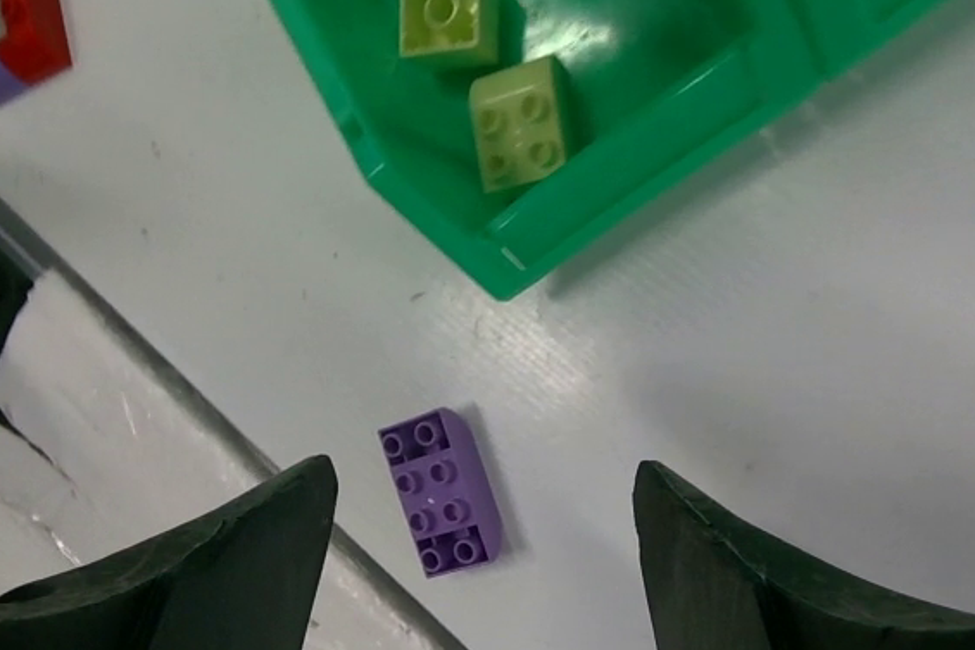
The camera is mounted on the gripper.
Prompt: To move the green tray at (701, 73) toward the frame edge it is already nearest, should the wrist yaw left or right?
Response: Left.

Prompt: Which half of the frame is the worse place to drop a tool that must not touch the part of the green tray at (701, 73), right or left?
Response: Right.

